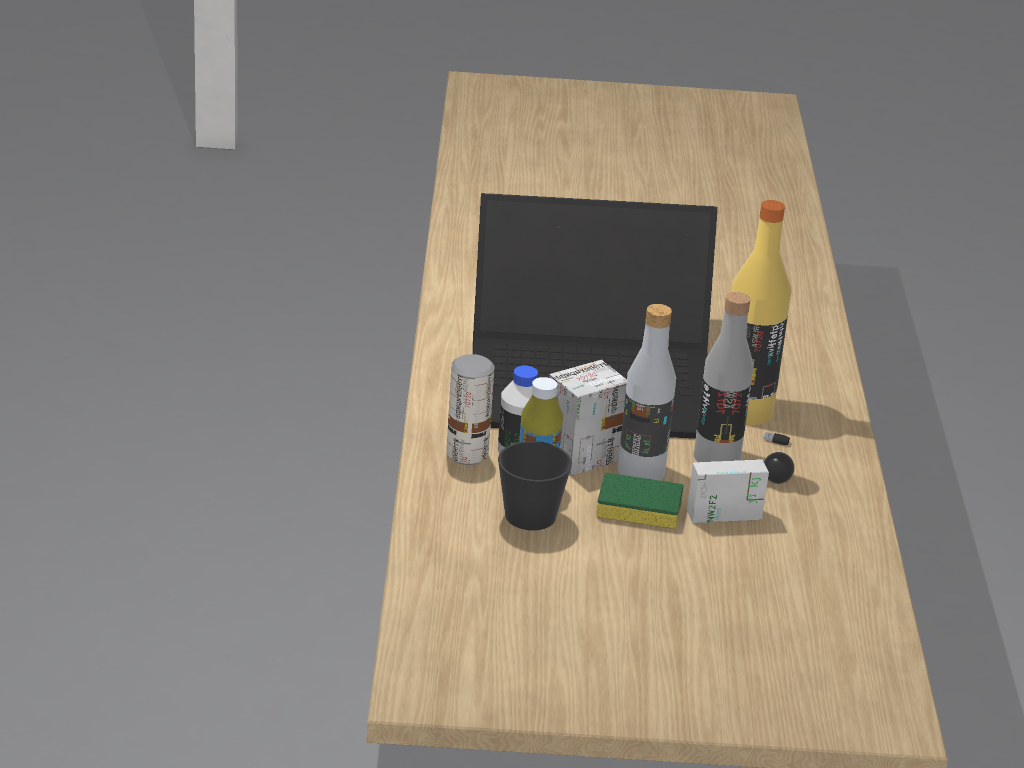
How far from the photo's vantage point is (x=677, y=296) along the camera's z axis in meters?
2.957

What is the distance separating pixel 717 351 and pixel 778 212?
0.193 m

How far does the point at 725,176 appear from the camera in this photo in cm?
348.5

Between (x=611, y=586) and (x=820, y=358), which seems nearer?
(x=611, y=586)

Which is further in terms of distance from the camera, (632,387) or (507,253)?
(507,253)

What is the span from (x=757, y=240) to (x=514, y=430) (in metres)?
0.389

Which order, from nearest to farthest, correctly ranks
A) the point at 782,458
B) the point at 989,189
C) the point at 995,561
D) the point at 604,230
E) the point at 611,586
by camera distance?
the point at 611,586 → the point at 782,458 → the point at 604,230 → the point at 995,561 → the point at 989,189

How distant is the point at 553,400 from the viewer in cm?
261.0

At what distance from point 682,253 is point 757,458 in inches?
13.40

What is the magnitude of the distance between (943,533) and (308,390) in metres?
1.202

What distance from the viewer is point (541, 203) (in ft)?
9.624

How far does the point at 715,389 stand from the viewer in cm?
267.8

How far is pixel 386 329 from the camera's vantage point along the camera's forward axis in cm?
430.4

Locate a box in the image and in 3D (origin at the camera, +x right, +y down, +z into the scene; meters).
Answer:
(727,491), at (0.260, 0.130, 2.610)

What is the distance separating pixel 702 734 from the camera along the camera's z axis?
228.6cm

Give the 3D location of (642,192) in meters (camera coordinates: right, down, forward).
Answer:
(0.206, -0.302, 3.414)

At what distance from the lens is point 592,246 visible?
2944 millimetres

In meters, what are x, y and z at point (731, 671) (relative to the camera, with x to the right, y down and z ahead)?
(0.241, 0.316, 2.381)

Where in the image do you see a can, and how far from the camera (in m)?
(470, 409), 2.659 m
